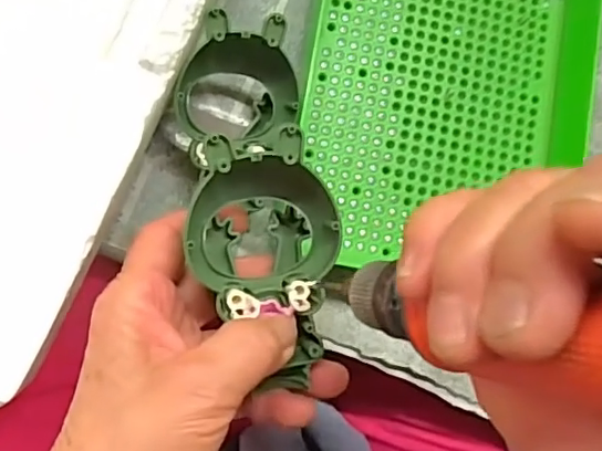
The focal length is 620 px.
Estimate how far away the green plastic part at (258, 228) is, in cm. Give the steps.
Endpoints: (284, 127), (284, 389)
True size ~ 10.7 cm
Apparent size = 389 - 127 = 262 px
Depth = focal length * true size / apparent size = 620 * 10.7 / 262 = 25.3 cm
